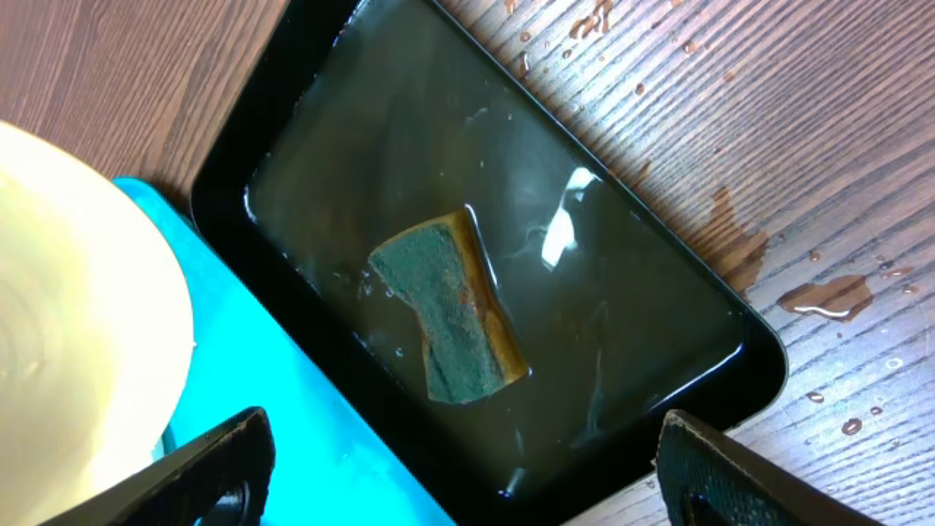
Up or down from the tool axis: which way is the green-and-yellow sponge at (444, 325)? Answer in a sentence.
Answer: Move down.
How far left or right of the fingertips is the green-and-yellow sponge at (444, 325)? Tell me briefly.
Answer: Something like 0.010 m to the left.
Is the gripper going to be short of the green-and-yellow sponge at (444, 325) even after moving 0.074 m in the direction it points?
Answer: yes
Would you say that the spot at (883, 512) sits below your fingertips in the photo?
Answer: Yes.
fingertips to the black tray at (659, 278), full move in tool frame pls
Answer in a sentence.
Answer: The gripper should go 0.091 m to the right, 0.028 m down and 0.127 m forward.
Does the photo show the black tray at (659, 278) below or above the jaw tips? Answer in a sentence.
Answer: In the photo, the black tray at (659, 278) is above the jaw tips.
